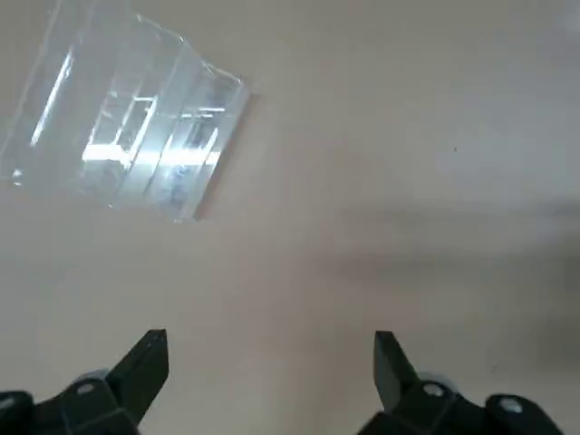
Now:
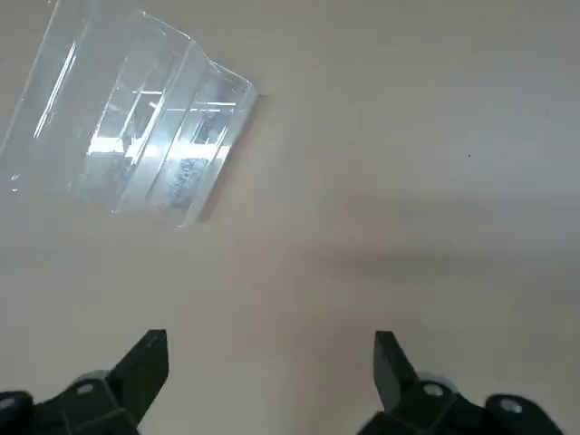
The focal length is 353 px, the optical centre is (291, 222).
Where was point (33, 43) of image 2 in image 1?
[32, 48]
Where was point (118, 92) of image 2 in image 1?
[113, 97]
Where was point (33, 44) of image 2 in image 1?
[32, 50]
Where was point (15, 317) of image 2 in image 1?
[17, 316]
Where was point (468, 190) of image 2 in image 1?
[456, 182]
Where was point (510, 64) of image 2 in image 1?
[493, 59]
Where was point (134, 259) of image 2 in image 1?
[132, 256]
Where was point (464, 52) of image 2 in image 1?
[448, 48]
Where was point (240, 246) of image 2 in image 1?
[235, 241]
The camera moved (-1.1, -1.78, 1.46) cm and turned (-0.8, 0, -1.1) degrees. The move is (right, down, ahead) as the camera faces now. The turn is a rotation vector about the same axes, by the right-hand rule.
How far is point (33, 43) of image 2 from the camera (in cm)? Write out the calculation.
Match in image 1: (32, 48)
Lens distortion: small
Without the rotation = (32, 48) rotated by (0.8, 0, 1.1) degrees = (34, 37)
Parallax in y = 37 − 43 = -6 px, too small to triangulate
Estimated depth ≈ 53.6 cm
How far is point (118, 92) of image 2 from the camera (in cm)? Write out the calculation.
Match in image 1: (113, 97)
Lens distortion: small
Without the rotation = (113, 97) rotated by (0.8, 0, 1.1) degrees = (115, 88)
Parallax in y = 88 − 92 = -4 px, too small to triangulate
Estimated depth ≈ 54.1 cm
